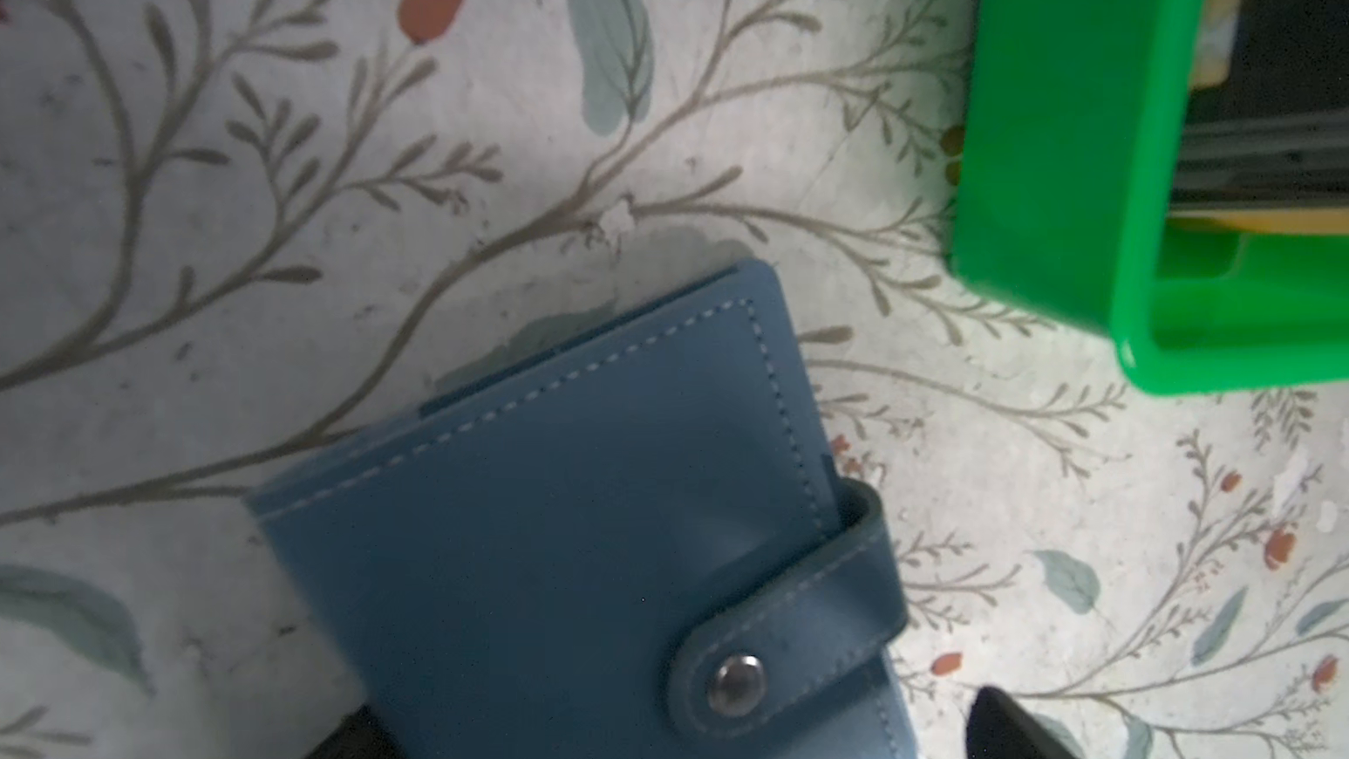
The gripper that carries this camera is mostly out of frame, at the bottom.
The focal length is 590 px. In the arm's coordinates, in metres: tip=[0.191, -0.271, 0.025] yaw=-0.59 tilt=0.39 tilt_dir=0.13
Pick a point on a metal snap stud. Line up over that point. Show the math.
Metal snap stud: at (739, 677)
Spot straight below the gripper: (679, 729)
Error right in the picture ≈ 0.008 m
Error up in the picture ≈ 0.011 m
Picture right, in the arm's axes = (cos(yaw), sin(yaw)) = (cos(-0.59), sin(-0.59)) = (0.831, -0.556)
Picture up, in the arm's axes = (-sin(yaw), cos(yaw)) = (0.556, 0.831)
Move = error right * picture right + error up * picture up = 0.008 * (0.831, -0.556) + 0.011 * (0.556, 0.831) = (0.013, 0.005) m
Goal = tip + move = (0.191, -0.271) + (0.013, 0.005) = (0.204, -0.266) m
Length of the move = sqrt(0.013^2 + 0.005^2) = 0.014 m
Lined up before moving (within 0.02 m)? 0.014 < 0.02, so yes
